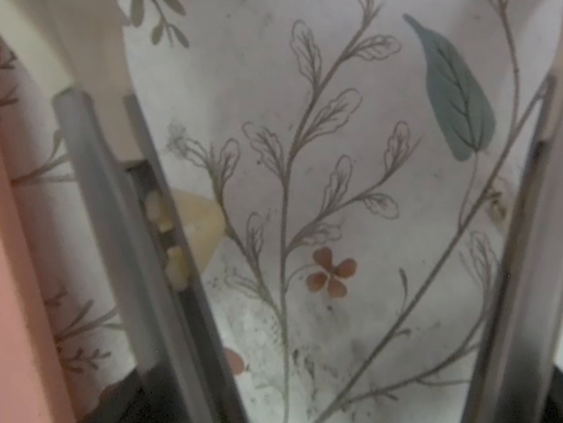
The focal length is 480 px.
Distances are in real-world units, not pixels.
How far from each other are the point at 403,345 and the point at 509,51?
7.3cm

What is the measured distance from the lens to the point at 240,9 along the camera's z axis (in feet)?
0.37

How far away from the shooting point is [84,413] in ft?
0.46

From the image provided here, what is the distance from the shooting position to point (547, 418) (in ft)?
0.28

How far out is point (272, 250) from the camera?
0.12 metres

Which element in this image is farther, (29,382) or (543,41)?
(29,382)

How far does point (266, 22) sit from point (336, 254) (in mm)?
56

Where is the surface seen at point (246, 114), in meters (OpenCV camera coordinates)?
(-0.008, -0.023, 0.118)

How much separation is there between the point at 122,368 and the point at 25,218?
4.3cm

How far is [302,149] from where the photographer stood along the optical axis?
117 mm

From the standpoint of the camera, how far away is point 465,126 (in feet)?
0.36

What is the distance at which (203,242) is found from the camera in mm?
127

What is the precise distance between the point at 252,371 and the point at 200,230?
36mm

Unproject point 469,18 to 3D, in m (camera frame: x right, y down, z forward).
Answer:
(0.045, -0.043, 0.104)

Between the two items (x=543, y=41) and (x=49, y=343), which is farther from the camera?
(x=49, y=343)

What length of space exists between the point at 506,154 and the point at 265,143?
59 millimetres

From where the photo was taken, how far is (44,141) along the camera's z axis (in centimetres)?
12.7

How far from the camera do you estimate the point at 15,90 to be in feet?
0.41

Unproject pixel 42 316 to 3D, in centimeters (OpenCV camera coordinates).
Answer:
(-5.6, 2.2, 13.1)

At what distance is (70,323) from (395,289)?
0.269 feet
